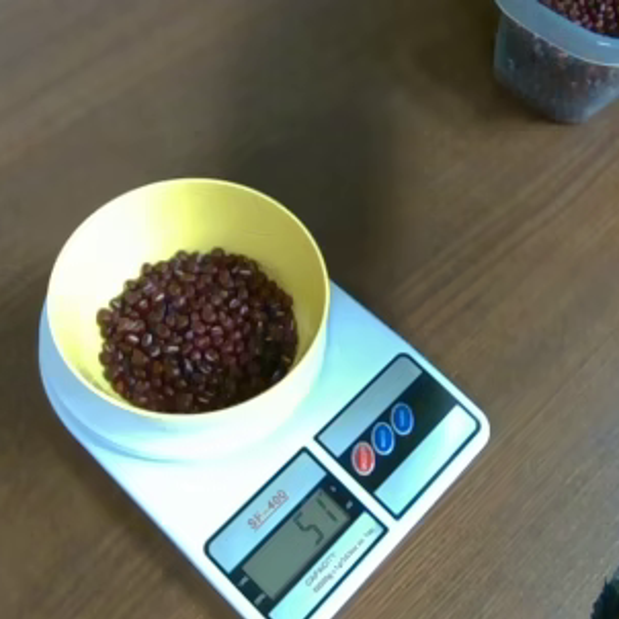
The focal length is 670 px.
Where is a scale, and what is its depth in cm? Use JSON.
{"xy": [290, 513], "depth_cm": 30.9}
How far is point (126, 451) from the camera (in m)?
0.315
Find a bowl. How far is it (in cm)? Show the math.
Location: (177, 216)
Opposite edges: (188, 179), (188, 456)
Size in the image = 456 − 179 = 277 px
True size ≈ 12.8 cm
Distance = focal length × true size / size in the image = 670 × 12.8 / 277 = 31.0 cm
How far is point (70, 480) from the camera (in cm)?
33.3
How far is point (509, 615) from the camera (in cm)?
31.0
